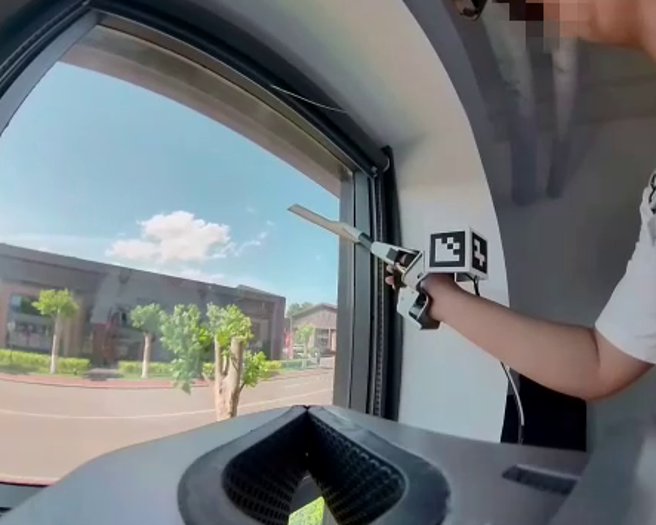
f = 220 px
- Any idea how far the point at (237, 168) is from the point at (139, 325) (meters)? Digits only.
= 0.362
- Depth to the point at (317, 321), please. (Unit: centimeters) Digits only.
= 56.1
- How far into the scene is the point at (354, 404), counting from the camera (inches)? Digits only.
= 20.6
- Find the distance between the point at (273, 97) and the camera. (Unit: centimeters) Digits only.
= 42.1
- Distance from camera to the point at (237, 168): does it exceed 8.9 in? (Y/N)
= Y
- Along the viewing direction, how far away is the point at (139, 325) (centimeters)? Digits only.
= 27.0
